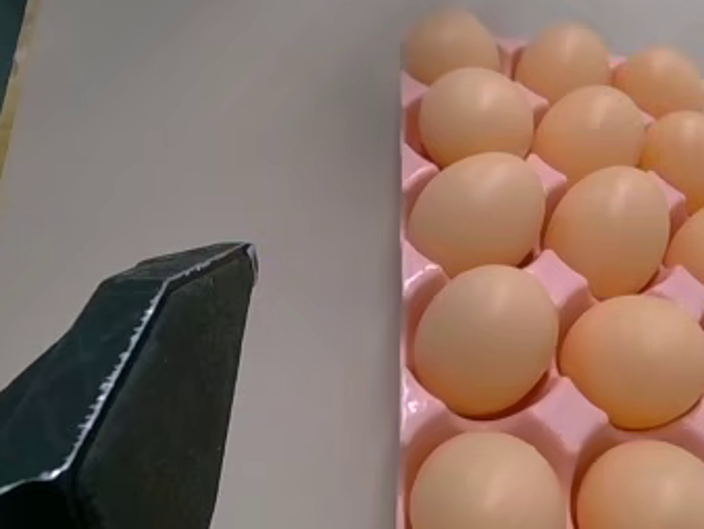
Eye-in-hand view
<question>Would you say point (313, 523) or point (240, 296) is farther from the camera?
(a) point (313, 523) (b) point (240, 296)</question>
<answer>(a) point (313, 523)</answer>
<question>Would you say point (84, 163) or point (194, 9) is farther from the camera?
(a) point (194, 9) (b) point (84, 163)</question>
<answer>(a) point (194, 9)</answer>
<question>Would you say point (250, 11) or point (217, 123) is farther from the camera?
(a) point (217, 123) (b) point (250, 11)</question>
<answer>(b) point (250, 11)</answer>
<question>distance from camera to point (444, 184)?
(a) 10 cm (b) 16 cm (c) 43 cm (d) 26 cm</question>
<answer>(d) 26 cm</answer>
